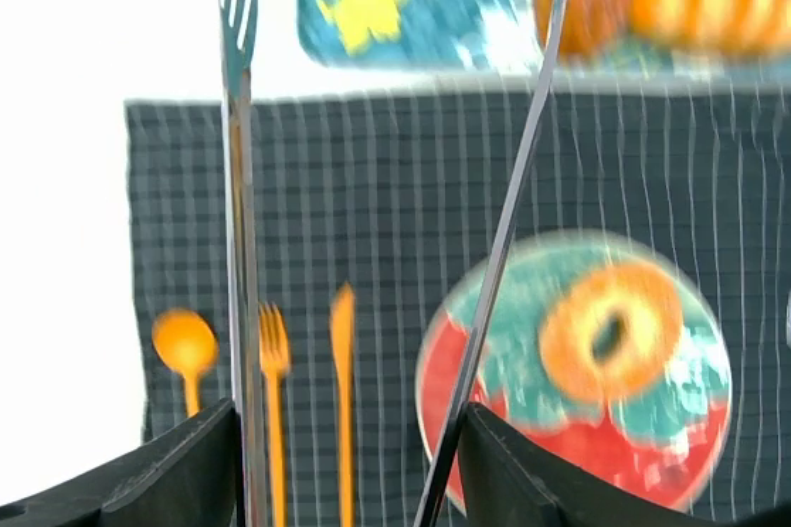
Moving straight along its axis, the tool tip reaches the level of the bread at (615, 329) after 0.16 m.
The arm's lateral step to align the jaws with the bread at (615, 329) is 0.16 m right.
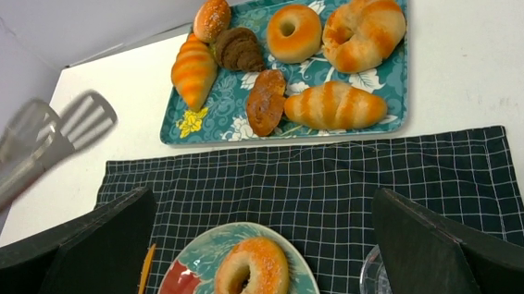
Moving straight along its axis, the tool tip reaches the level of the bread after 0.06 m.
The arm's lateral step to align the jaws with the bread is 0.01 m left.
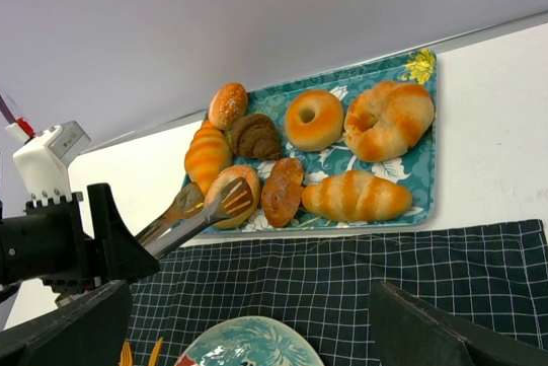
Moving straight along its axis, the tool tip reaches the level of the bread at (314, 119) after 0.38 m.
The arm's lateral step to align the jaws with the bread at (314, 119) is 0.09 m right.
